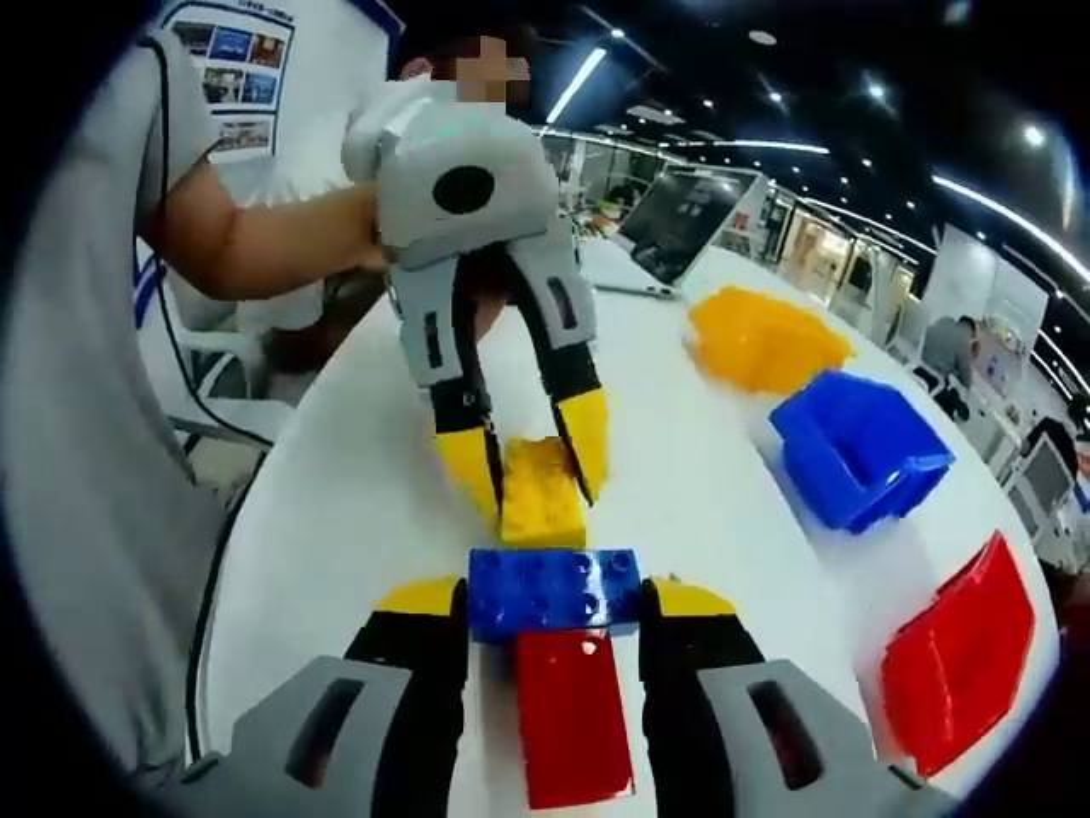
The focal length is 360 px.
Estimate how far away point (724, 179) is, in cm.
46.7
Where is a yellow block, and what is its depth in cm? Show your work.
Location: (542, 510)
Edges: (504, 493), (578, 493)
Span in the image = 578 - 504 = 74 px
Real span ≈ 3.1 cm
Distance from the camera = focal length · real span / span in the image = 360 · 3.1 / 74 = 15.1 cm
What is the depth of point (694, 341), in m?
0.407
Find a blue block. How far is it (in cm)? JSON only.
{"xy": [554, 588], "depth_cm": 11.0}
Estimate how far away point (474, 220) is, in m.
0.127
